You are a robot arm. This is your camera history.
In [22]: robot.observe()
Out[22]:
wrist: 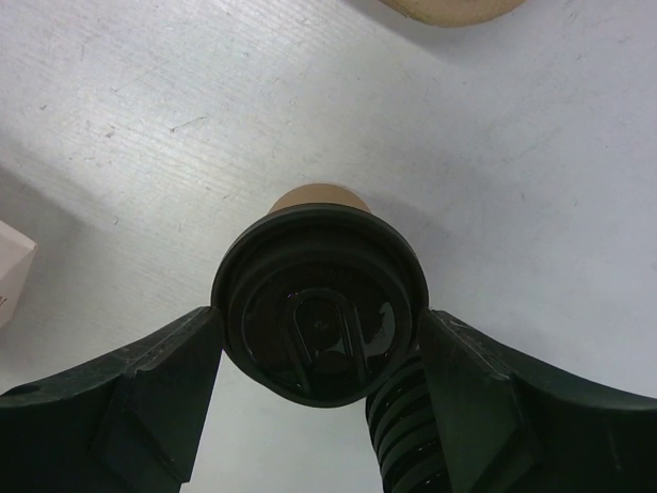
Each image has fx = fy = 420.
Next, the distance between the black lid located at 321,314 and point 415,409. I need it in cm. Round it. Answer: roughly 11 cm
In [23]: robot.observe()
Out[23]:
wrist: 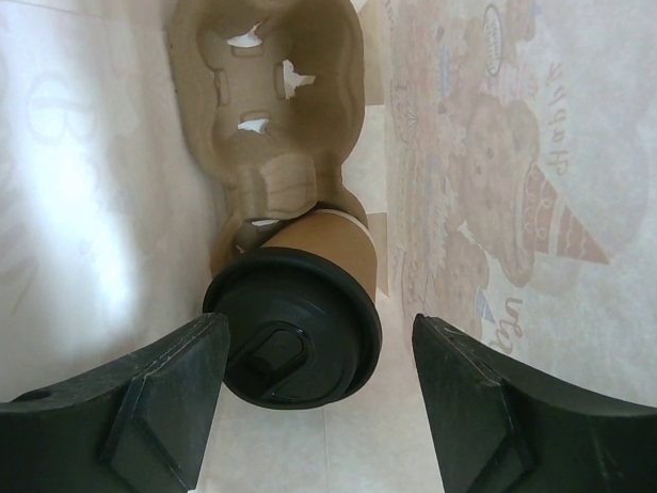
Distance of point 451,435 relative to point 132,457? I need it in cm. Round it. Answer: Looks like 7 cm.
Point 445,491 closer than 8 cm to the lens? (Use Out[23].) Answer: no
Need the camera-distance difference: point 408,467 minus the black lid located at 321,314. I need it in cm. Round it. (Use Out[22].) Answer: Around 6 cm deeper.
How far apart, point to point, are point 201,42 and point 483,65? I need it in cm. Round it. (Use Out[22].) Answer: It's about 14 cm.
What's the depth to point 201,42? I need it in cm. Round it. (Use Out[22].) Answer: Estimated at 21 cm.
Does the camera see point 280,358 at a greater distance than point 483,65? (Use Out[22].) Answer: no
